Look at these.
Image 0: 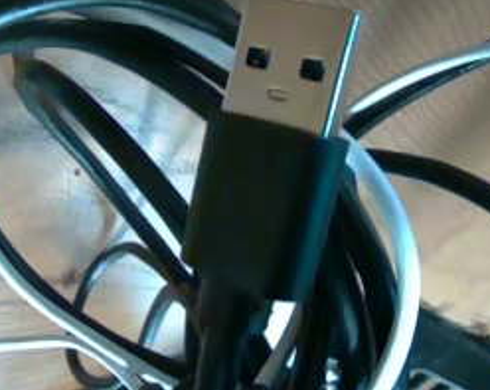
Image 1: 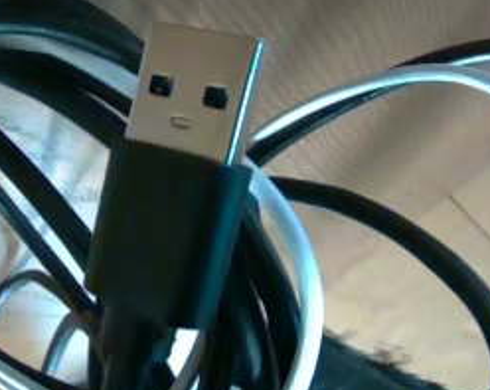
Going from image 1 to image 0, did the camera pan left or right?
left
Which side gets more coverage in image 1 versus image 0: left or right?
right
